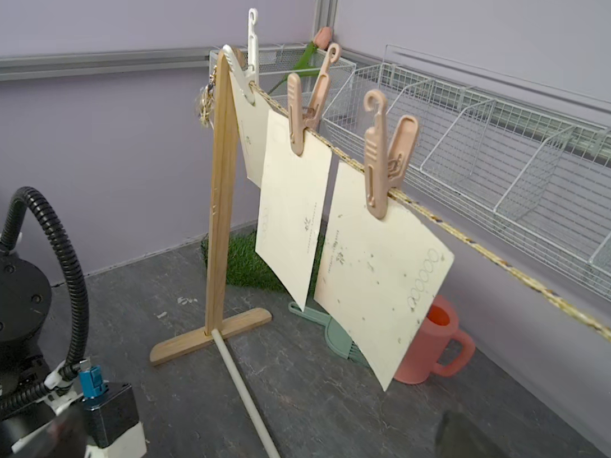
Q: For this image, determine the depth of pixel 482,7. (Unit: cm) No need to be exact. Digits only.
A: 62
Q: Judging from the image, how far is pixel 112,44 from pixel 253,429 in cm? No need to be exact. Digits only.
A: 64
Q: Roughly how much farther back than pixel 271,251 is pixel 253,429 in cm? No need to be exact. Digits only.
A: 16
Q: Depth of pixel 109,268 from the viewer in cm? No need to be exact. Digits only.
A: 79
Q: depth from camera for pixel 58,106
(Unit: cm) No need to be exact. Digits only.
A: 61
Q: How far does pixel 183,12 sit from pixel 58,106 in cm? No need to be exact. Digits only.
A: 28
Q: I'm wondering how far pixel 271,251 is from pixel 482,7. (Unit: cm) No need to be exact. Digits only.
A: 52
